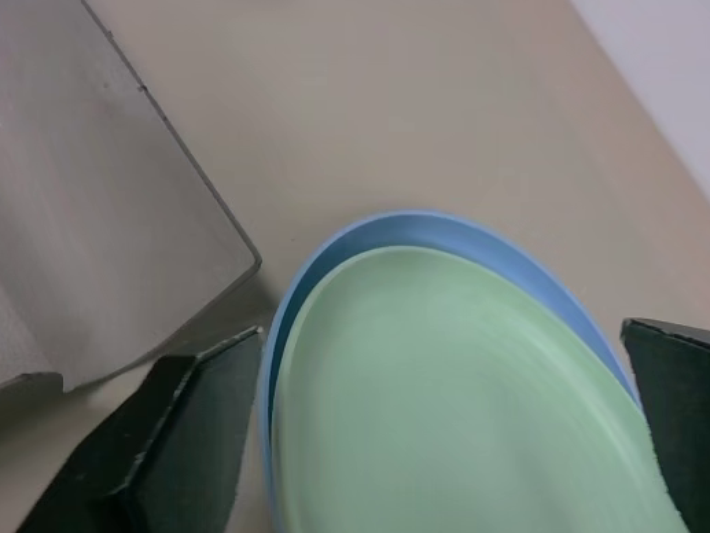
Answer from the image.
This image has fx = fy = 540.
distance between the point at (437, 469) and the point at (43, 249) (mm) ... 148
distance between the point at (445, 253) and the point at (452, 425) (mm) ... 74
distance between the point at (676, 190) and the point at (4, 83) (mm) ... 506
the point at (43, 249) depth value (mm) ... 164
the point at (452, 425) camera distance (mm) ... 210
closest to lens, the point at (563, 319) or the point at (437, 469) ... point at (437, 469)
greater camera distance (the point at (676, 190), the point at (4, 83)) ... point at (676, 190)
